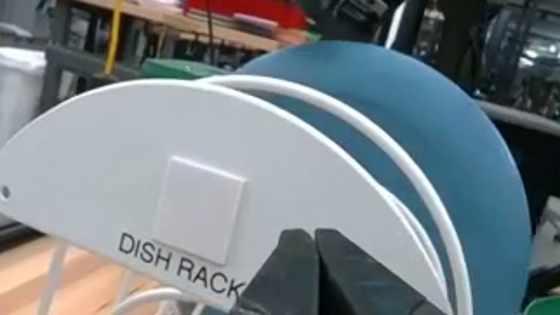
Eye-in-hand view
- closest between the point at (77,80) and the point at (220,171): The point at (220,171).
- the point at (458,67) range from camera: 718 mm.
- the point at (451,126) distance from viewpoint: 209 mm.
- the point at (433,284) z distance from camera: 144 mm.
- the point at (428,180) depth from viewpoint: 203 mm.
